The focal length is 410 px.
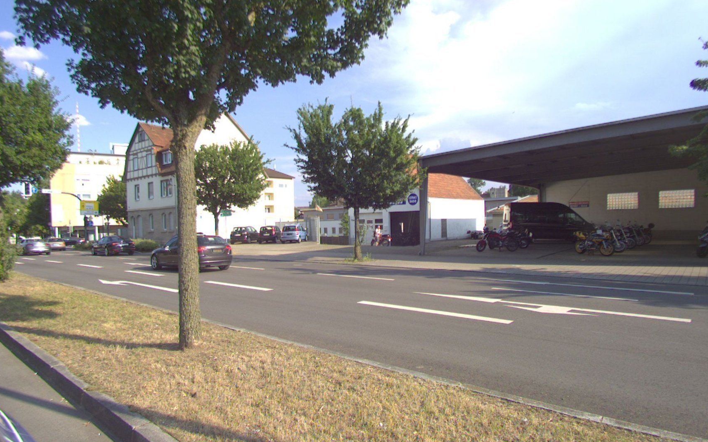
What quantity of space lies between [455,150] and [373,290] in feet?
37.0

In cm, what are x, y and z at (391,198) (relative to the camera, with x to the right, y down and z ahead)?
(174, -102, 1918)

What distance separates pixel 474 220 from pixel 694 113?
2467 cm

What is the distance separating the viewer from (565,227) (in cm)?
2697

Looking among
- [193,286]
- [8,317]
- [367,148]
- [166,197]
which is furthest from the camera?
[166,197]

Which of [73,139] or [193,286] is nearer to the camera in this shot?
[193,286]

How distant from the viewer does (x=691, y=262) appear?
1452cm

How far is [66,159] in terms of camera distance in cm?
1254

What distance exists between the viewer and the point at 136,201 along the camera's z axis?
4125cm

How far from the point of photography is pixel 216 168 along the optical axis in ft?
81.5

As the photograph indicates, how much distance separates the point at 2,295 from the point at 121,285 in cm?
291

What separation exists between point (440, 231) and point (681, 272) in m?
21.2

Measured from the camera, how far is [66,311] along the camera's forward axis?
715cm

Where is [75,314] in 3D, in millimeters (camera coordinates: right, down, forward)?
(-4677, 1521, 6797)

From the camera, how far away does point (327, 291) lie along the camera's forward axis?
10.2m

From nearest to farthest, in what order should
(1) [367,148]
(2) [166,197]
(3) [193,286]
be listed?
(3) [193,286] → (1) [367,148] → (2) [166,197]

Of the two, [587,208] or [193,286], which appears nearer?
[193,286]

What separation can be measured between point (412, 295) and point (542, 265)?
8.20 m

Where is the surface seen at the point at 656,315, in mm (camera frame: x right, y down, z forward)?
(4917, 1491, 6844)

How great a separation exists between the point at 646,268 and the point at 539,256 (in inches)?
213

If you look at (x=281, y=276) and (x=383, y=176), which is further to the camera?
(x=383, y=176)

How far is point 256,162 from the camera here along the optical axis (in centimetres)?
2580

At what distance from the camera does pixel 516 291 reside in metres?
9.70
